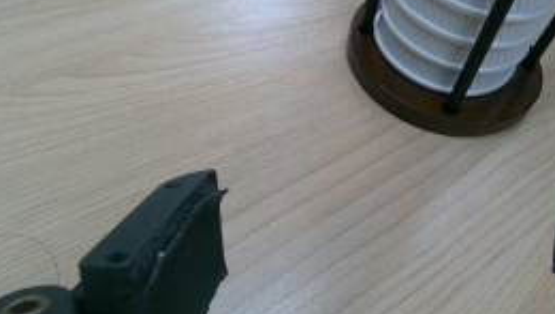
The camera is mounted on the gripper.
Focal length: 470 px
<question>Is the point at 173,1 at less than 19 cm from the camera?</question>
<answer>No.</answer>
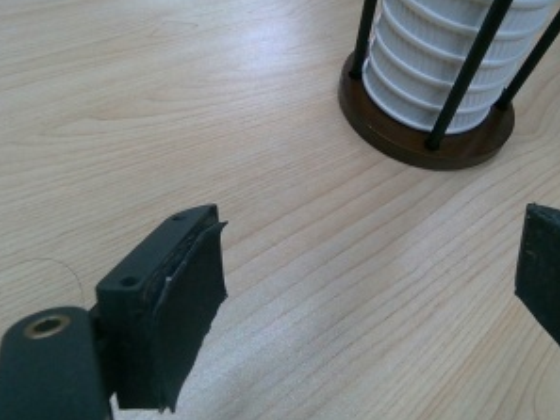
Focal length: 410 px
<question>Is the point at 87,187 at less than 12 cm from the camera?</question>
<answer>No.</answer>
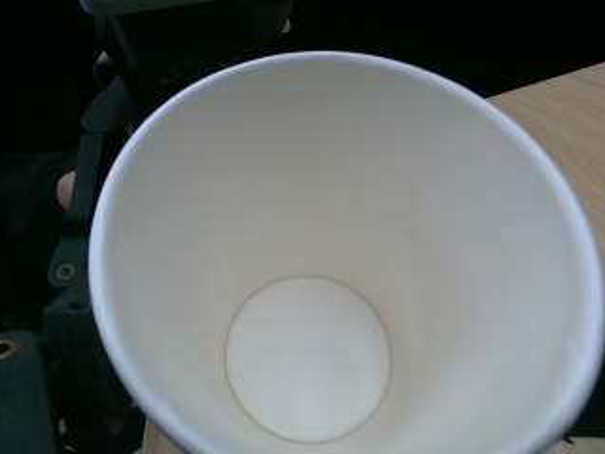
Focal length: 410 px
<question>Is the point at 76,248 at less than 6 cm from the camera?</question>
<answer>No.</answer>
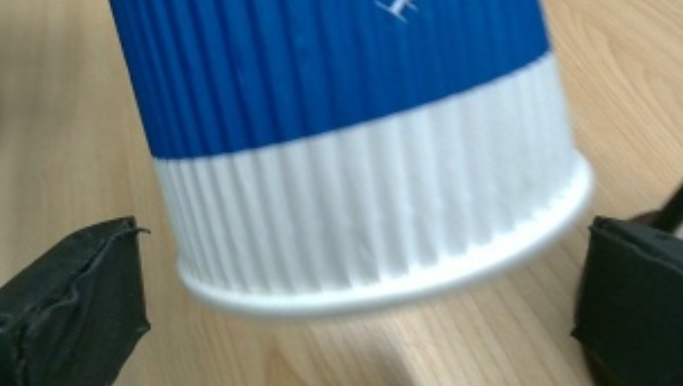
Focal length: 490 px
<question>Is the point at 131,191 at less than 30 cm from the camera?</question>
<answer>Yes.</answer>
